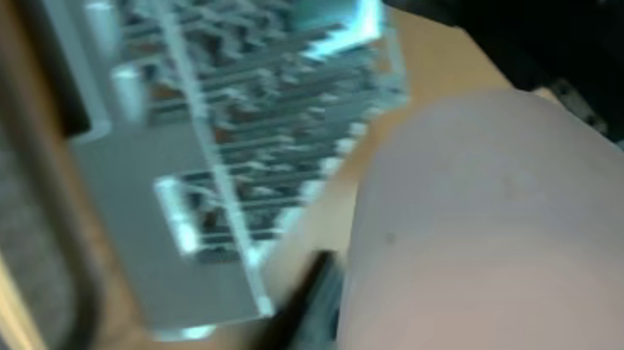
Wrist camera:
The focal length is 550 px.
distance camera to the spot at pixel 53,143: 0.339 m.
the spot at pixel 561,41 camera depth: 0.243 m.
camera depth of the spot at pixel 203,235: 0.363 m.
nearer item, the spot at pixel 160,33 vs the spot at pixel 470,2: The spot at pixel 470,2.
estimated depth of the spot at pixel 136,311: 0.394 m.
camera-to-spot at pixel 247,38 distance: 0.550 m.
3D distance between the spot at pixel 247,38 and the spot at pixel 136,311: 0.286 m.
